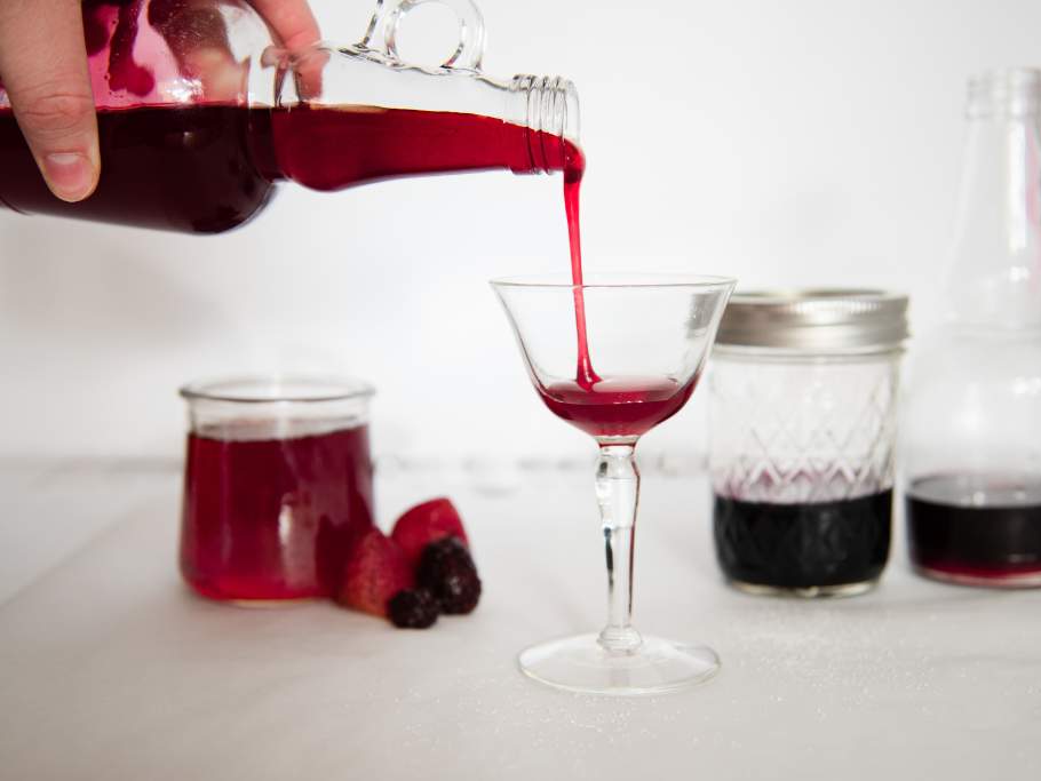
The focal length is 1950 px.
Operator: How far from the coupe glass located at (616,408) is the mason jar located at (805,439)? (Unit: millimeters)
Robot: 115mm
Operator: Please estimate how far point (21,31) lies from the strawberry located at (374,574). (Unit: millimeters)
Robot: 230mm
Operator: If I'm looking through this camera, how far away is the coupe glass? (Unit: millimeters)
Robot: 654mm
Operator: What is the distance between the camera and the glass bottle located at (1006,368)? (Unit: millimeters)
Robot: 749mm
